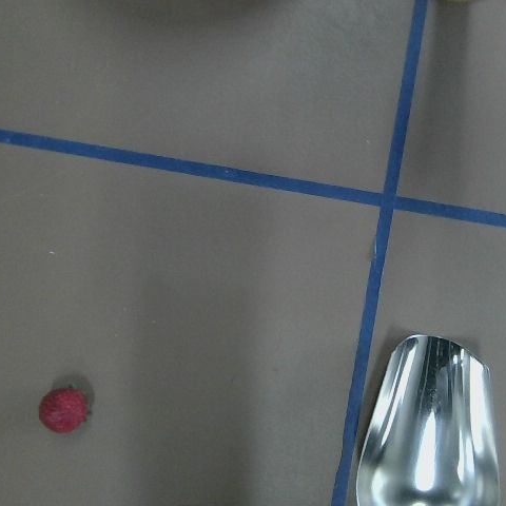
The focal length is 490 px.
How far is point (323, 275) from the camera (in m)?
0.36
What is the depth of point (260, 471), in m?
0.36
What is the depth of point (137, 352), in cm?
36.2
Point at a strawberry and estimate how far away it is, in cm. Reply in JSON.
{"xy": [63, 406], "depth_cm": 33.9}
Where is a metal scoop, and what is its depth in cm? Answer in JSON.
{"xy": [429, 450], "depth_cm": 34.7}
